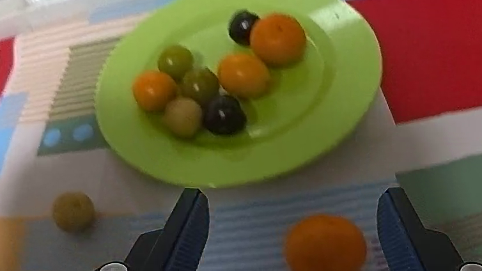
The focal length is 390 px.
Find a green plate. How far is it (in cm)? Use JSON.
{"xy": [317, 99], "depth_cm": 27.0}
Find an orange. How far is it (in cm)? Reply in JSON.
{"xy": [324, 249], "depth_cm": 17.2}
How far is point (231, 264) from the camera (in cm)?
20.2
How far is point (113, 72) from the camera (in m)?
0.30
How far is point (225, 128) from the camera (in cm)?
24.9
